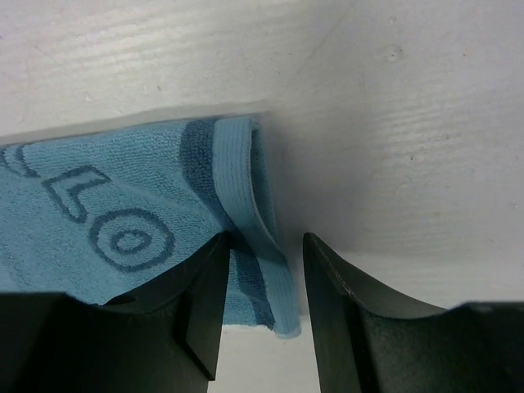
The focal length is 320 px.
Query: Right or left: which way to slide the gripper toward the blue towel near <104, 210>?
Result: Left.
